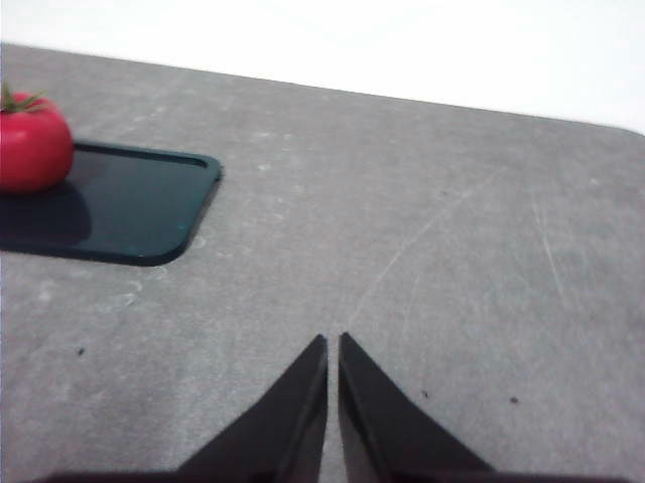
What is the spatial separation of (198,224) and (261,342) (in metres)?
0.134

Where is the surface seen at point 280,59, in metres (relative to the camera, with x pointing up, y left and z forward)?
(0.269, 0.074, 0.678)

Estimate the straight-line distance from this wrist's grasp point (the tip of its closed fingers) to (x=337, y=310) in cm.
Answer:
18.7

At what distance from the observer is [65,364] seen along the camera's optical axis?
0.817 feet

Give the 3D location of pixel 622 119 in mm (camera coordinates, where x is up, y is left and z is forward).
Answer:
(187, -451, 705)

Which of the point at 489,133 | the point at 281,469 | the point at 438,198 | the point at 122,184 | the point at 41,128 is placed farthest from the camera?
the point at 489,133

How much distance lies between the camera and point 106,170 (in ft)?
1.346

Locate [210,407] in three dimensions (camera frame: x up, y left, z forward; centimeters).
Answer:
(-8.8, 6.3, 23.9)

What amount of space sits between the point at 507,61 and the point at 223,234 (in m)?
0.524

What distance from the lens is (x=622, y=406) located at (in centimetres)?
27.4

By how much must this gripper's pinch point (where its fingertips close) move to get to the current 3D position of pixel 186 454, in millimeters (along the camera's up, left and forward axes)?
(-73, 69, 95)

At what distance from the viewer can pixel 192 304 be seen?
0.298 m

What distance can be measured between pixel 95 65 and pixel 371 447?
0.712 metres

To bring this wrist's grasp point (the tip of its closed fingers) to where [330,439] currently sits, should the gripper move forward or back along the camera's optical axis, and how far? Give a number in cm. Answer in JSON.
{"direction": "forward", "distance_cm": 10.8}

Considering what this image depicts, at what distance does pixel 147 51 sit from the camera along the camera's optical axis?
0.680 meters

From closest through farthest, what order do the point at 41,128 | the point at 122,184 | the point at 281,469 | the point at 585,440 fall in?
1. the point at 281,469
2. the point at 585,440
3. the point at 41,128
4. the point at 122,184

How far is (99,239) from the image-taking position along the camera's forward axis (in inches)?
12.99

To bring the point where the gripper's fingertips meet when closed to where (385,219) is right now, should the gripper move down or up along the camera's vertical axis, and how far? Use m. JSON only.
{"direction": "up", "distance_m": 0.048}

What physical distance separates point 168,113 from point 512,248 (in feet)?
1.347

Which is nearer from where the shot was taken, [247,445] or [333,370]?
[247,445]

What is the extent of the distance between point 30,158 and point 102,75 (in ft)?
1.096

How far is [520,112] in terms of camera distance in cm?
70.7

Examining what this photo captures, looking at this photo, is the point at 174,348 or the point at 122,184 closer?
the point at 174,348

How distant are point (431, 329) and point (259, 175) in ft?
0.772

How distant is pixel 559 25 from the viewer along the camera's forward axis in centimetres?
63.4

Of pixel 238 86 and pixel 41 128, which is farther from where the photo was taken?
pixel 238 86

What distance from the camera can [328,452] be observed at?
0.226 m
